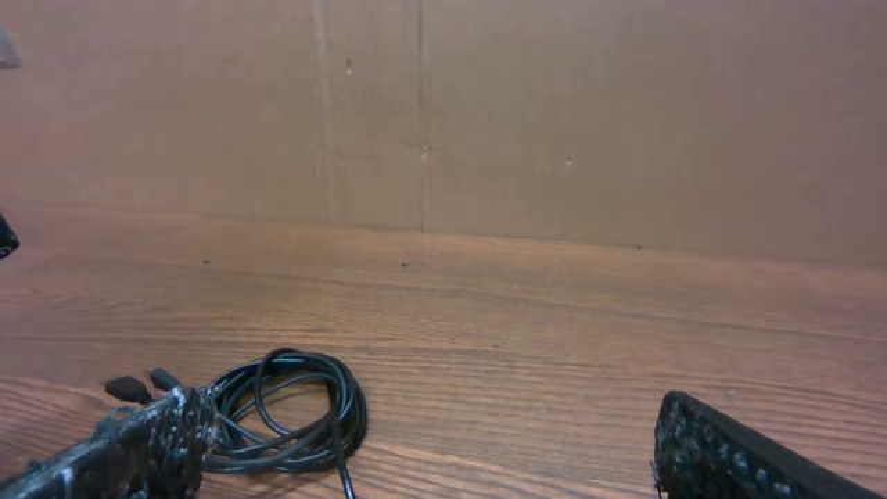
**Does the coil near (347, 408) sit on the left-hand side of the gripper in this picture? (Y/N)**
Y.

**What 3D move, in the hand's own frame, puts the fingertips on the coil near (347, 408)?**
Left 2.6 in, down 6.4 in and forward 6.6 in.

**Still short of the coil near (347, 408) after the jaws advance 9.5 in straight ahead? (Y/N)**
N.

